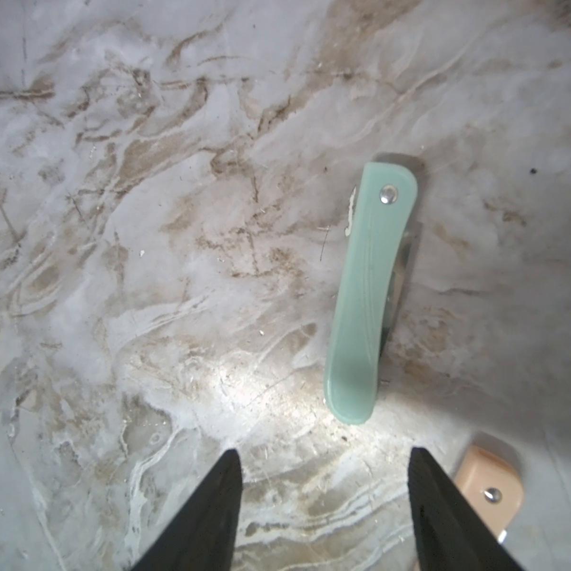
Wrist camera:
> the move, not forward, that aims the claw at the peach knife at x=490, y=490?
0.060 m to the right, then 0.028 m down
> Measure the sideways offset of the mint-blue knife at x=369, y=295 from the jaws.
0.017 m to the right
> Based on the hand-eye camera, up or down to aim at the mint-blue knife at x=369, y=295?
Up
> Depth estimate for the mint-blue knife at x=369, y=295, please.
About 0.133 m
